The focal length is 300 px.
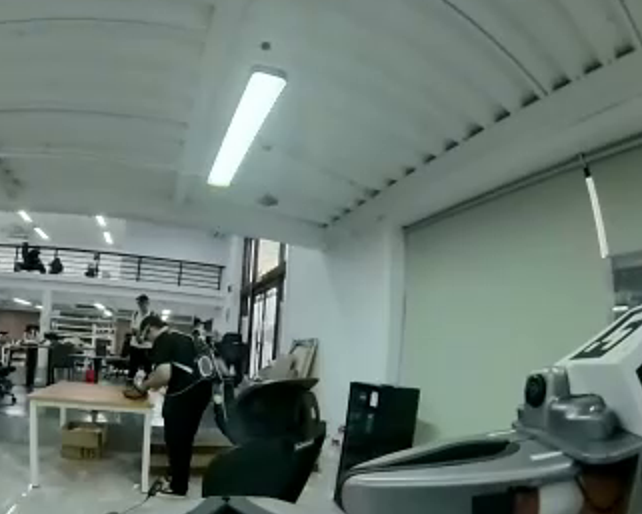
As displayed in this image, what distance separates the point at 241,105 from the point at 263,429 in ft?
5.311

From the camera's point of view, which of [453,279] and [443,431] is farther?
[453,279]

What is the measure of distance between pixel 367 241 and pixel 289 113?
164.8 cm

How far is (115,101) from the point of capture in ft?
5.810

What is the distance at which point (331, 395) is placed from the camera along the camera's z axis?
10.931 feet

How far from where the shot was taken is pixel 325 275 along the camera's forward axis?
13.112ft

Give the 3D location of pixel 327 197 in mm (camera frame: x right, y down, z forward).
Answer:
(70, -621, 3319)

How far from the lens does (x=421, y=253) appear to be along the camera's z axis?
3.060m

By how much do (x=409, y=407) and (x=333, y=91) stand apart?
223.0 centimetres

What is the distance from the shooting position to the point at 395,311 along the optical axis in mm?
2967

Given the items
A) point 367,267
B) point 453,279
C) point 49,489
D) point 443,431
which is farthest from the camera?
point 367,267

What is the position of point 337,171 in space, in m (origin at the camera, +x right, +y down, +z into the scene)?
(0.156, -0.773, 2.891)

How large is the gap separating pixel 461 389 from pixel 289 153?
92.49 inches

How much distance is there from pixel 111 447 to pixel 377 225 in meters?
3.635

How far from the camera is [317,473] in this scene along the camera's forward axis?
258.1 centimetres

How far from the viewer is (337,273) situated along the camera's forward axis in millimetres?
3792

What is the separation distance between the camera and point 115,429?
219.9 centimetres

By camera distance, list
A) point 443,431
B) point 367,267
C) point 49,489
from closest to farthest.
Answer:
1. point 49,489
2. point 443,431
3. point 367,267

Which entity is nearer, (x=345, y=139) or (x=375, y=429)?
(x=375, y=429)

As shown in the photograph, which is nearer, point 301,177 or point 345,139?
point 345,139

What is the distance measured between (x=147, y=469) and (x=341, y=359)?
235.0 cm

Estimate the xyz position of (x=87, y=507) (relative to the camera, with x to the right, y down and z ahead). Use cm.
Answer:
(-147.5, 160.1, 110.8)

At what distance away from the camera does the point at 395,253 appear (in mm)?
3139
